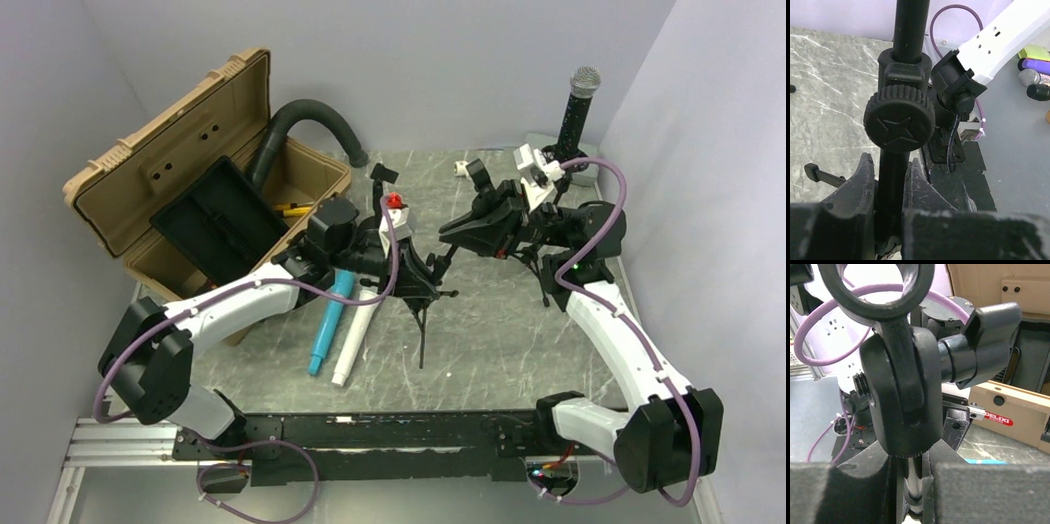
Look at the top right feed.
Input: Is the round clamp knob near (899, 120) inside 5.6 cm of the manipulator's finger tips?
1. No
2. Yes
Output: 1
